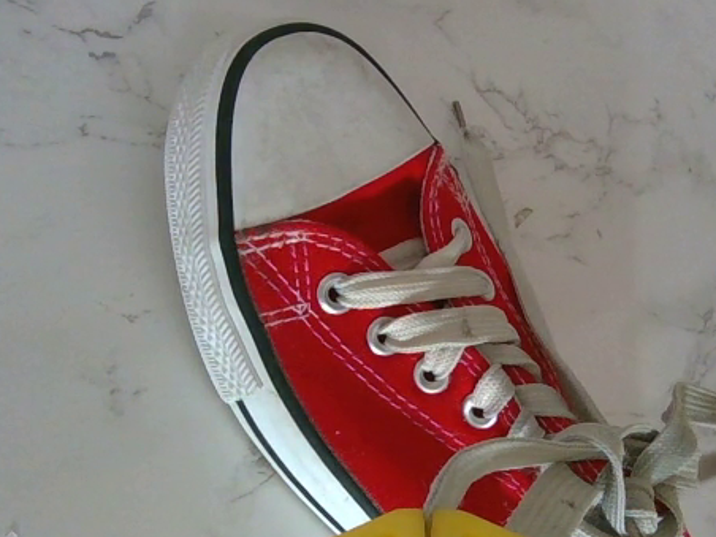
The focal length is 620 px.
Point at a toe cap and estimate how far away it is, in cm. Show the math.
Pixel: (304, 118)
Edges: (266, 46), (340, 195)
Apparent size = √((340 − 266)² + (195 − 46)²) = 166 px
Real size ≈ 3.9 cm
Distance = focal length × real size ÷ apparent size = 620 × 3.9 ÷ 166 = 14.6 cm
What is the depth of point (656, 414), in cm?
27.2
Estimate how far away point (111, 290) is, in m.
0.154
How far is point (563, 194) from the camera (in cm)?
27.3
